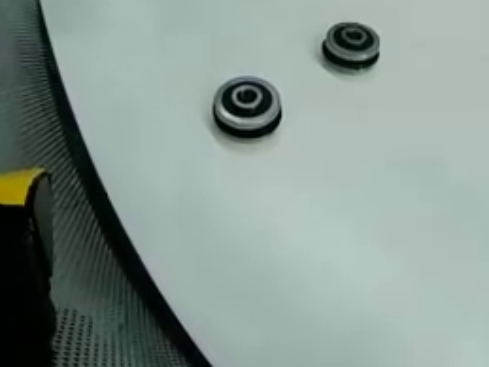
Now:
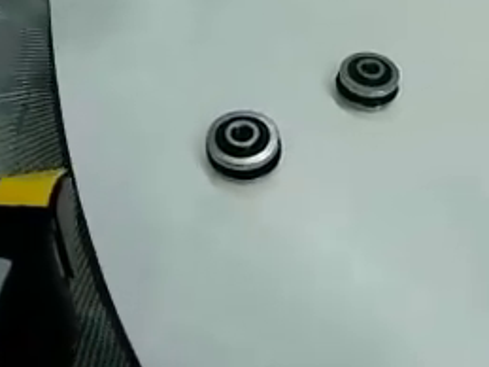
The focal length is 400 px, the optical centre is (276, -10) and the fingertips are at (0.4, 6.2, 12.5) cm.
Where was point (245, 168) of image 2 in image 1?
[251, 127]
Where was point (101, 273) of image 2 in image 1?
[124, 235]
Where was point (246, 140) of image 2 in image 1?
[250, 103]
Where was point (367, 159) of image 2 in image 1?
[356, 116]
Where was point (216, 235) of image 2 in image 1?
[226, 194]
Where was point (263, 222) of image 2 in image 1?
[271, 176]
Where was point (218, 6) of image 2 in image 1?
out of view
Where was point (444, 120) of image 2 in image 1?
[422, 81]
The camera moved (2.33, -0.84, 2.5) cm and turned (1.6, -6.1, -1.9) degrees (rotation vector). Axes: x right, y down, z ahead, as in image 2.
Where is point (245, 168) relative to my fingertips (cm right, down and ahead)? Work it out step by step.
In image 1: (251, 127)
Lens distortion: noticeable, but triangulation still works here
Without the rotation = (251, 127) rotated by (-1.6, 6.1, 1.9) degrees = (289, 139)
Shift in x = 289 − 245 = 44 px
Pixels from centre = 289 − 276 = 13 px
Depth = (focal length × move right − pixels from centre × move ahead) / shift = (400 × 2.33 − 13 × 2.5) / 44 = (932 − 32.5) / 44 = 899.5 / 44 = 20.4 cm
Right of the camera ≈ -1.7 cm
Down from the camera ≈ 9.8 cm
Offset = (right, down, depth) − fingertips = (-1.7, 9.8, 20.4) − (0.4, 6.2, 12.5) = (-2.1, 3.6, 7.9) cm
Is that point where the fingertips would close? no
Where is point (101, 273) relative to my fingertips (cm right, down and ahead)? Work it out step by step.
In image 1: (124, 235)
Lens distortion: too large to triangulate
Depth ≈ 15.0 cm
Right of the camera ≈ -8.9 cm
Down from the camera ≈ 14.2 cm
Offset = (right, down, depth) − fingertips = (-8.9, 14.2, 15.0) − (0.4, 6.2, 12.5) = (-9.3, 8.0, 2.5) cm
Is that point where the fingertips would close? no
